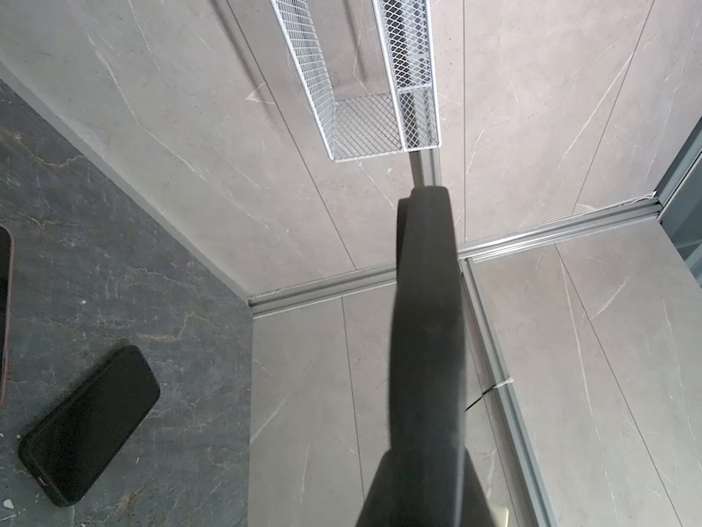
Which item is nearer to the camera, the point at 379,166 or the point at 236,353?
the point at 379,166

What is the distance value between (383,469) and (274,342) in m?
0.831

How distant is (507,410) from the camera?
0.656m

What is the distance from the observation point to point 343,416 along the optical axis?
0.769 m

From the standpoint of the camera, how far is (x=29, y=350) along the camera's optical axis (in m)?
0.407

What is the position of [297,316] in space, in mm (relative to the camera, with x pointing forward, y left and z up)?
(904, 110, -113)

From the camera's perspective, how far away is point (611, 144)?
2.031 feet

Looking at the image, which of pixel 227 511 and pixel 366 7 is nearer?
pixel 366 7

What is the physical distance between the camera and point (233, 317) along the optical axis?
0.779 m

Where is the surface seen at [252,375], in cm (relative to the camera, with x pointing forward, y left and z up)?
(86.3, 19.6, -22.0)

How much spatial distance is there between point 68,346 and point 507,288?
0.707m

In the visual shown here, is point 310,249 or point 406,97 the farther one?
point 310,249

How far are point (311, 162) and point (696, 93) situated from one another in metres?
0.652

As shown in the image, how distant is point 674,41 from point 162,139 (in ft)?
2.371

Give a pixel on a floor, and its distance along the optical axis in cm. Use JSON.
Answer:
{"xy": [48, 288], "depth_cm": 43.9}

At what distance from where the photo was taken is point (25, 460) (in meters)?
0.377

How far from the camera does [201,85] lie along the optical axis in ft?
1.636

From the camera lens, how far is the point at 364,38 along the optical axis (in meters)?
0.462
